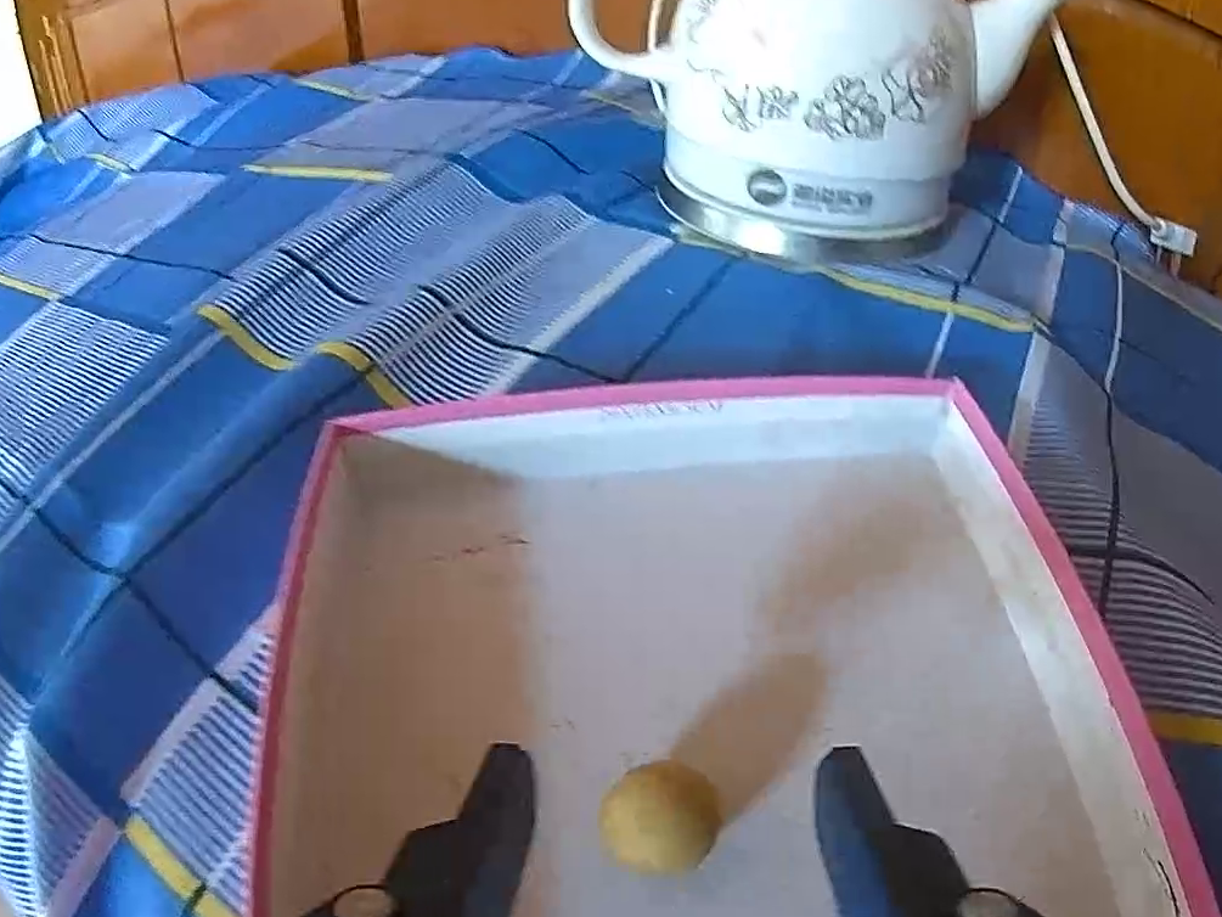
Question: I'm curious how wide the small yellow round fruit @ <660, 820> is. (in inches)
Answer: 0.9 inches

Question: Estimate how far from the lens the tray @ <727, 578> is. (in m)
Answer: 0.199 metres

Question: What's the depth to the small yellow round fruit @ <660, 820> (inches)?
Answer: 5.4 inches

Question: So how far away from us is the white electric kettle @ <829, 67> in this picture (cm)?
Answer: 24.9 centimetres

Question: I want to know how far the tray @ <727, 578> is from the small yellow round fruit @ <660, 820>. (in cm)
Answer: 7.9 centimetres

